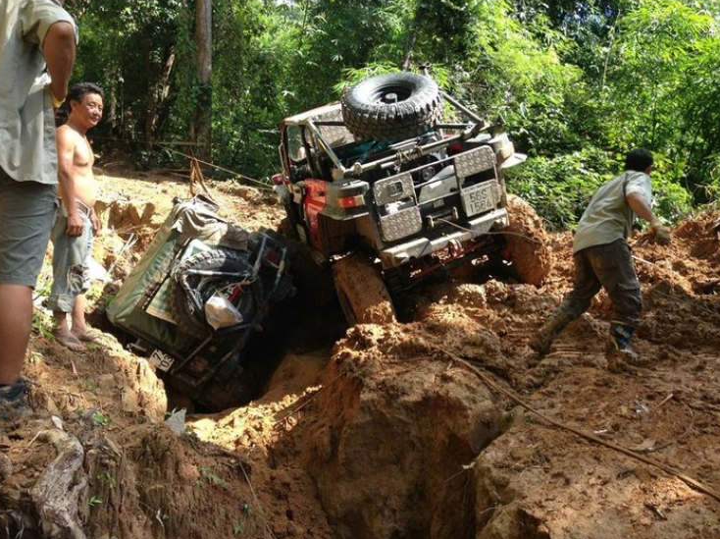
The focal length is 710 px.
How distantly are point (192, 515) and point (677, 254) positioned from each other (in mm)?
5068

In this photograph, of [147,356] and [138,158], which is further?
[138,158]

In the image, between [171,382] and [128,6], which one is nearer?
[171,382]

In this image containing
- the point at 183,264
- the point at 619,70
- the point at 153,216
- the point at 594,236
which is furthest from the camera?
the point at 619,70

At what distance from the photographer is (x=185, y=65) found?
12.4m

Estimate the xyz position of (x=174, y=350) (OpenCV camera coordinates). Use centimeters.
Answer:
(-173, 76, 662)

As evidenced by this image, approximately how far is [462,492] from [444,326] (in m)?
1.58

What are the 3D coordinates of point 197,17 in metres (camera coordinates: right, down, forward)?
(-2.78, -4.32, 12.20)

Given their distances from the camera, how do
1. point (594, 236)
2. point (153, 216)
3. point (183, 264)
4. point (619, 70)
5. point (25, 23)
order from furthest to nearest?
point (619, 70) → point (153, 216) → point (183, 264) → point (594, 236) → point (25, 23)

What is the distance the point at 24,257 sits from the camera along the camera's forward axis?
3.10 metres

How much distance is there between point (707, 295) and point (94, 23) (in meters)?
11.6

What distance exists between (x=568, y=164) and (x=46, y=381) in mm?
7228

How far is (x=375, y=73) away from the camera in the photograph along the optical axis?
11.1 m

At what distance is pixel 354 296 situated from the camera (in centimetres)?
623

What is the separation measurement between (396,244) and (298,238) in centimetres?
228

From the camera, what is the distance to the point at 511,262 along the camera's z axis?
22.4 feet

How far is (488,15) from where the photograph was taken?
11777 mm

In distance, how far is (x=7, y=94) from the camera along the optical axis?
3047 mm

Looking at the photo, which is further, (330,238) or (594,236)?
(330,238)

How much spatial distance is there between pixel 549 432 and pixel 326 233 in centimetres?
317

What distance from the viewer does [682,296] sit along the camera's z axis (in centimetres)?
566

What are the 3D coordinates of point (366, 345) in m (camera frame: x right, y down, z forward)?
(0.05, 0.59, 5.57)

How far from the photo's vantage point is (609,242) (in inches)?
189
